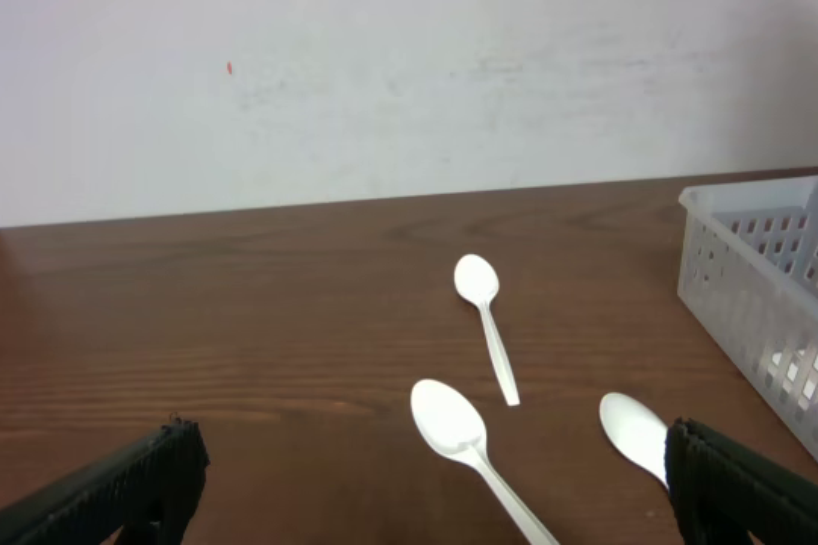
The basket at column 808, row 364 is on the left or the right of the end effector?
Right, judging by the image.
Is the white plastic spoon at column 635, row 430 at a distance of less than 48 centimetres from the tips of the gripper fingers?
yes
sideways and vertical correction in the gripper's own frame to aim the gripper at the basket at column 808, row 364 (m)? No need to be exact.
To center the basket at column 808, row 364 on the tool axis, the gripper moves 0.20 metres to the right and 0.09 metres down.
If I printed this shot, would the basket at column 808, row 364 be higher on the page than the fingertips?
Yes.
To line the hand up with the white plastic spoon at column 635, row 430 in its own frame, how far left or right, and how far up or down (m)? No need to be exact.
The gripper should go 0.12 metres to the right and 0.14 metres down.
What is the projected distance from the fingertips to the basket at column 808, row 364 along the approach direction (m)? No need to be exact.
About 0.14 metres along the axis.
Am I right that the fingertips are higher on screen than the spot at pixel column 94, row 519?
Yes.
